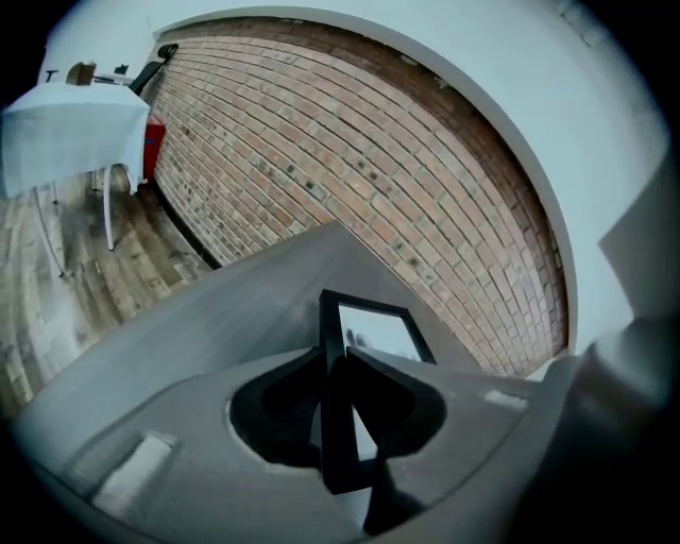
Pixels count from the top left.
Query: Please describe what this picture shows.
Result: A fisheye view shows a gripper holding a black-framed rectangular object above a grey surface, with a brick wall behind and a white-covered table on a wood-look floor to the left.
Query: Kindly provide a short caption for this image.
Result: Gripper holding a black frame near a brick wall
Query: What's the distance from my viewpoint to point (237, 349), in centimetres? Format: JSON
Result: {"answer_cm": 11.8}
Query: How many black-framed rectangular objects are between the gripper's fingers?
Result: One
